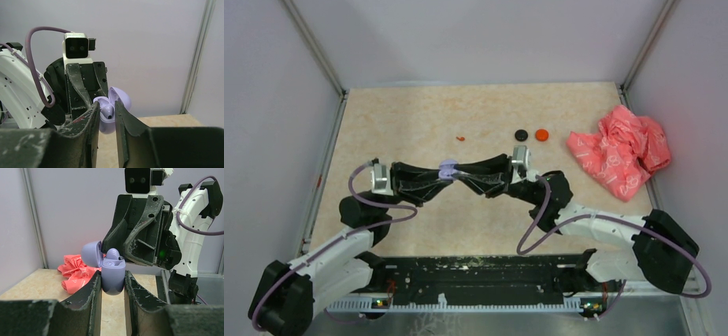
Q: What's the depth of the lilac charging case at [112, 274] in this frame?
Options: 20 centimetres | 34 centimetres | 12 centimetres
A: 12 centimetres
Q: How far back from the lens is pixel [5, 210]?
Options: 693 centimetres | 325 centimetres | 152 centimetres | 71 centimetres
A: 71 centimetres
Q: Looking at this photo, would you say pixel [9, 256] is nearer to the camera than pixel [62, 237]?
Options: No | Yes
A: Yes
Q: Say the depth of pixel [19, 215].
Options: 39 centimetres | 79 centimetres
A: 79 centimetres
